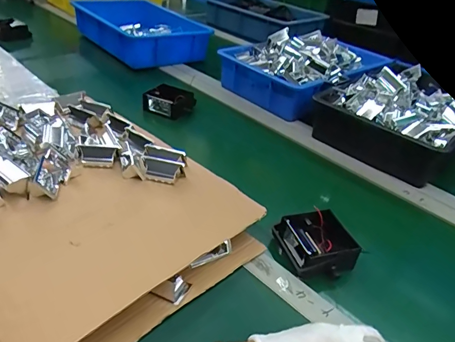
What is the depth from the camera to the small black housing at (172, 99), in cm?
90.6
